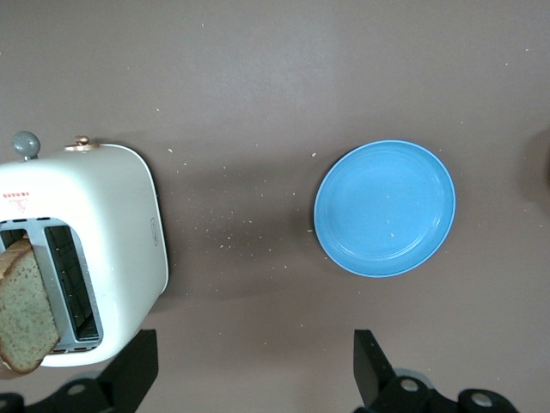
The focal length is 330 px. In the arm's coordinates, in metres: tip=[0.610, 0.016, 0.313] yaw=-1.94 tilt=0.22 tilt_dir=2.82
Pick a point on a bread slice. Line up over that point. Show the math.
Bread slice: at (29, 335)
Going straight down, the gripper lands at: (267, 185)
Offset right in the picture ~ -0.221 m
Offset up in the picture ~ -0.092 m
Picture right, in the arm's axes = (cos(yaw), sin(yaw)) = (cos(-1.94), sin(-1.94)) = (-0.361, -0.933)
Picture up, in the arm's axes = (-sin(yaw), cos(yaw)) = (0.933, -0.361)
Move = offset right * picture right + offset up * picture up = -0.221 * (-0.361, -0.933) + (-0.092) * (0.933, -0.361) = (-0.006, 0.239) m
New position = tip + move = (0.610, 0.016) + (-0.006, 0.239) = (0.604, 0.255) m
Length of the move = sqrt((-0.006)**2 + 0.239**2) = 0.239 m
Lined up already (within 0.02 m)? 0.239 >= 0.02, so no
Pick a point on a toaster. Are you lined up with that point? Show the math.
Toaster: at (82, 202)
Going straight down, the gripper lands at: (267, 185)
Offset right in the picture ~ -0.171 m
Offset up in the picture ~ 0.024 m (measured in the arm's xy plane; from this camera angle, the point appears below the landing spot)
Picture right, in the arm's axes = (cos(yaw), sin(yaw)) = (cos(-1.94), sin(-1.94)) = (-0.361, -0.933)
Picture up, in the arm's axes = (-sin(yaw), cos(yaw)) = (0.933, -0.361)
Move = offset right * picture right + offset up * picture up = -0.171 * (-0.361, -0.933) + 0.024 * (0.933, -0.361) = (0.084, 0.151) m
New position = tip + move = (0.610, 0.016) + (0.084, 0.151) = (0.694, 0.167) m
Length of the move = sqrt(0.084**2 + 0.151**2) = 0.173 m
Lined up (within 0.02 m)? 0.173 >= 0.02, so no
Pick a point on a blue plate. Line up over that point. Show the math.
Blue plate: at (387, 201)
Going straight down, the gripper lands at: (267, 185)
Offset right in the picture ~ 0.171 m
Offset up in the picture ~ -0.026 m
Picture right, in the arm's axes = (cos(yaw), sin(yaw)) = (cos(-1.94), sin(-1.94)) = (-0.361, -0.933)
Picture up, in the arm's axes = (-sin(yaw), cos(yaw)) = (0.933, -0.361)
Move = offset right * picture right + offset up * picture up = 0.171 * (-0.361, -0.933) + (-0.026) * (0.933, -0.361) = (-0.086, -0.150) m
New position = tip + move = (0.610, 0.016) + (-0.086, -0.150) = (0.524, -0.134) m
Length of the move = sqrt((-0.086)**2 + (-0.150)**2) = 0.173 m
Lined up already (within 0.02 m)? 0.173 >= 0.02, so no
